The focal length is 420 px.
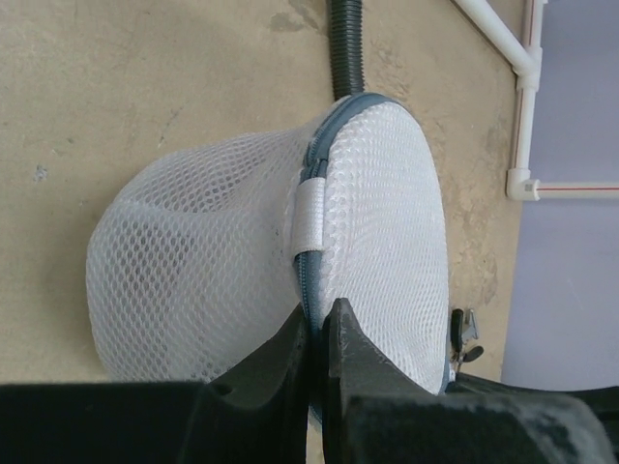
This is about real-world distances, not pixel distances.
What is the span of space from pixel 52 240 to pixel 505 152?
60.8 cm

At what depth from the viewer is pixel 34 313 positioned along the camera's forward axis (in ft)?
0.712

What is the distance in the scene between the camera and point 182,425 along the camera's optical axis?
0.113ft

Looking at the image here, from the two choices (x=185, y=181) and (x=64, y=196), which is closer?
(x=185, y=181)

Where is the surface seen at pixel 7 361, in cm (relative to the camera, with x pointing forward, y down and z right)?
(21.1, 6.2, -14.4)

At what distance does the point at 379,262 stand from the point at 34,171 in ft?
0.565

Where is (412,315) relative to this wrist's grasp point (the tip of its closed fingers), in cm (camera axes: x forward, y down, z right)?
(5.6, 1.5, 4.6)

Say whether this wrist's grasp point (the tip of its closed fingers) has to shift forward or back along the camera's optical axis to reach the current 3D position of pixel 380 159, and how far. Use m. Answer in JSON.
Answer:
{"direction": "forward", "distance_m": 0.021}

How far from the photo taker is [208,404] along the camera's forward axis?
0.039 m

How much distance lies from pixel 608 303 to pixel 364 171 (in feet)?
2.164

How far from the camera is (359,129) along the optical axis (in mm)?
155

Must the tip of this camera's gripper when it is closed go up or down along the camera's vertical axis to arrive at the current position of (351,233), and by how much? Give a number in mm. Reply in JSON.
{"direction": "up", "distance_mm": 26}

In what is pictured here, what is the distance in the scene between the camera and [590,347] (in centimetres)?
62.3

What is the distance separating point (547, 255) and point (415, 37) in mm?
469

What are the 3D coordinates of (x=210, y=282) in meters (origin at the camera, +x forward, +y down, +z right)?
(0.158, 0.019, -0.036)

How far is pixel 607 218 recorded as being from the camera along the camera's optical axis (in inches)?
24.92

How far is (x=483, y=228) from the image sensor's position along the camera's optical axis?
587 millimetres

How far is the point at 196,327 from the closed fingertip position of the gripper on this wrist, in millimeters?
51

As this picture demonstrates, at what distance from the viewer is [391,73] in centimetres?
40.6

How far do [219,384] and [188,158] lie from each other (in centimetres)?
14.2

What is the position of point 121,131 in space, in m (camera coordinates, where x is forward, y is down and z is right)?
(0.239, -0.055, -0.103)

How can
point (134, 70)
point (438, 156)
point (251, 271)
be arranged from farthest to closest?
point (438, 156) → point (134, 70) → point (251, 271)

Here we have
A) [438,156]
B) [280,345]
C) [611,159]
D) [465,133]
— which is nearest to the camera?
[280,345]

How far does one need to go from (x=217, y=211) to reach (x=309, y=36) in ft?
0.729

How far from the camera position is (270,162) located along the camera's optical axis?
6.36 inches

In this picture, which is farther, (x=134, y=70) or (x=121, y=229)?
(x=134, y=70)
